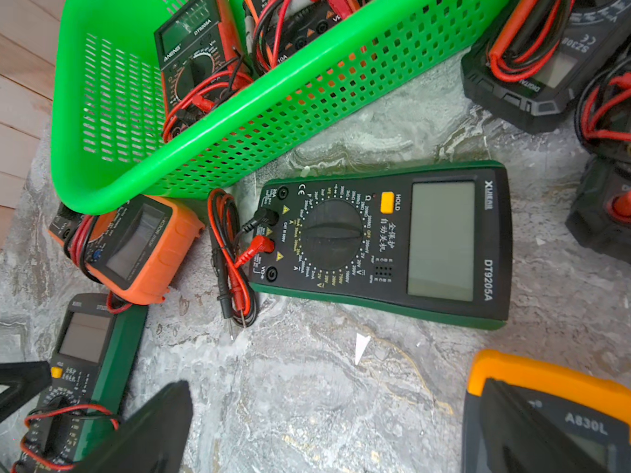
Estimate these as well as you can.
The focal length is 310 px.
### For the orange multimeter at (590, 409) and the basket at (112, 161), which is closer to the gripper's fingertips?
orange multimeter

### State whether the fingertips appear to the right or left of the green-edged multimeter at (398, 243) in the image.
left

### To bring the green-edged multimeter at (398, 243) over to the basket at (112, 161), does the robot need to move it down or up in the image?
up

